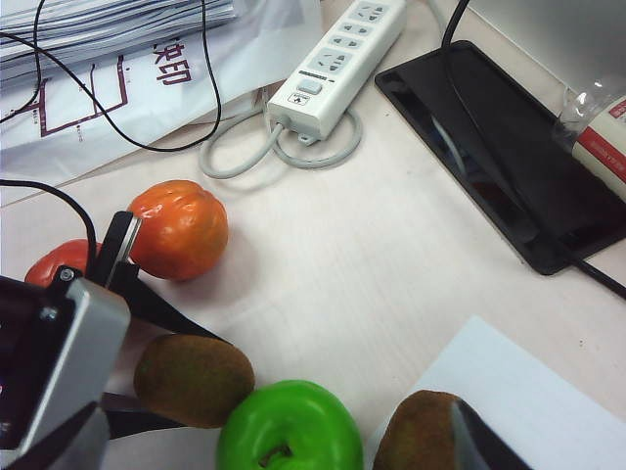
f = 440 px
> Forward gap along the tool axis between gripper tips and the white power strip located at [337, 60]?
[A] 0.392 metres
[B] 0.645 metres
A
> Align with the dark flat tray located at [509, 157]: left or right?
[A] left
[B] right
B
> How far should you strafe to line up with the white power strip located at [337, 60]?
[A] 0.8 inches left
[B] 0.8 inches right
B
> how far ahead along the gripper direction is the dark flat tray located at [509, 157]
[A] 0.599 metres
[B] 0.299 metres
B
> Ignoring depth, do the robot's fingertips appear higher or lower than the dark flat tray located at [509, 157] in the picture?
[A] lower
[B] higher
A
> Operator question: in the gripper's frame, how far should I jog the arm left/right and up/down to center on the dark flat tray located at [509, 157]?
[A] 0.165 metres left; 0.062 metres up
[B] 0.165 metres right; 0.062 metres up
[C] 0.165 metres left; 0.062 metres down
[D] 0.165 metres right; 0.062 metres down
D
